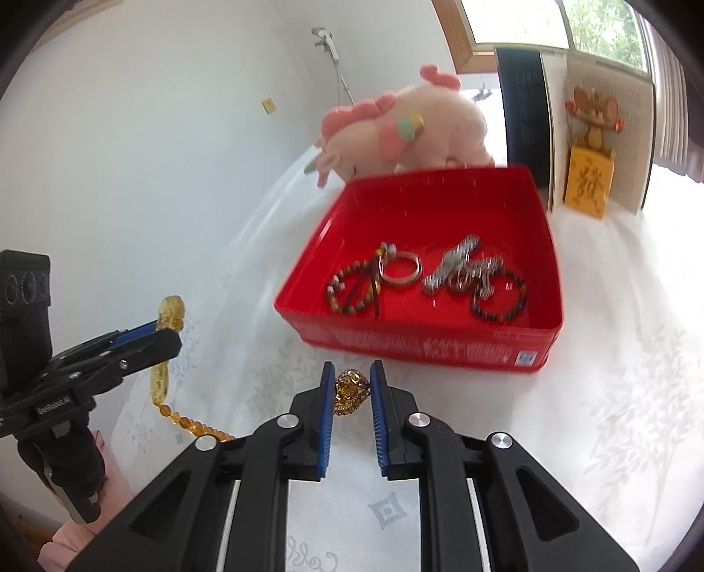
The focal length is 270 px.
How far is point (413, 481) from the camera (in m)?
0.172
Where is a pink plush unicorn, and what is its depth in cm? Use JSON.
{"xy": [408, 127], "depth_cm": 31.9}
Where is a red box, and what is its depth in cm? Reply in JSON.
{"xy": [422, 348], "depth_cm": 20.6}
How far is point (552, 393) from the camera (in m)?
0.165
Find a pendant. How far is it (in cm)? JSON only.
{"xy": [171, 314], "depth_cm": 13.9}
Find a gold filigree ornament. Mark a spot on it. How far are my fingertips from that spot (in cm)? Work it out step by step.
Where the fingertips would meet: at (353, 374), depth: about 12.9 cm
Gold filigree ornament: at (349, 392), depth: about 12.4 cm
Forward = object depth - fingertip depth = 12.4 - 12.9 = -0.5 cm
Right of the fingertips: about -0.2 cm
Down from the fingertips: about 0.8 cm
Distance = sqrt(forward^2 + right^2 + down^2) = sqrt((-0.5)^2 + (-0.2)^2 + 0.8^2) = 1.0 cm
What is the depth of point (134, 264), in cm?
80.0
